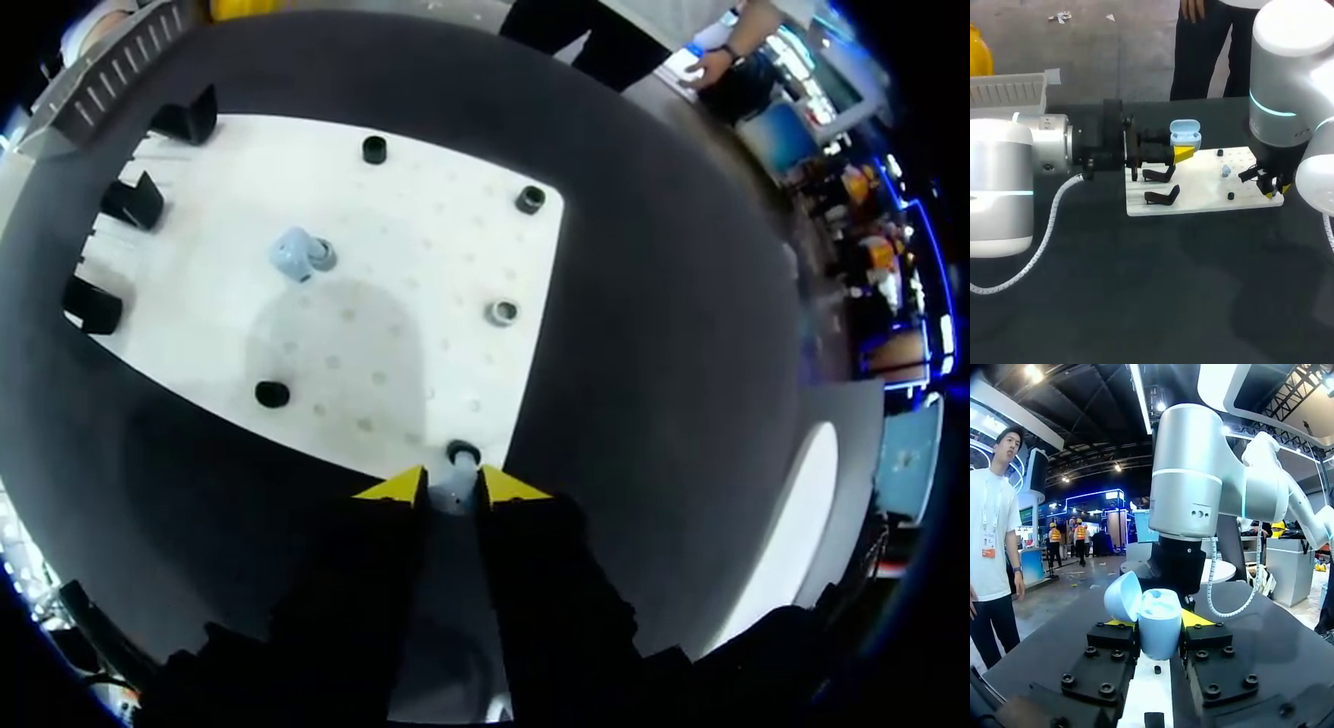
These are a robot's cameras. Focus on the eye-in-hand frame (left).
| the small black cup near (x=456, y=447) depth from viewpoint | 12 cm. |
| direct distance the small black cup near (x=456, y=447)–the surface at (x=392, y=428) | 3 cm. |
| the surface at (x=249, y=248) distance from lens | 12 cm. |
